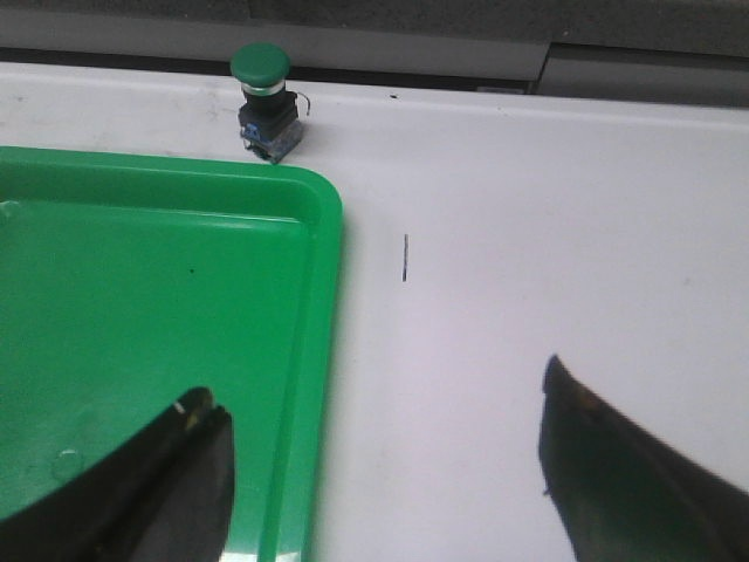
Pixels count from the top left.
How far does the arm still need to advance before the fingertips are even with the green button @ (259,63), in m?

I'd say 0.293 m.

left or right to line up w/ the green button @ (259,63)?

The green button @ (259,63)? left.

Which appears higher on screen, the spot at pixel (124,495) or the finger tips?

The finger tips are higher in the picture.

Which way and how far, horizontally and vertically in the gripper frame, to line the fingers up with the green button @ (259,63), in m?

Shift 0.077 m to the left and 0.063 m up.

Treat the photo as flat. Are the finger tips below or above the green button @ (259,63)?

In the photo, the finger tips are below the green button @ (259,63).

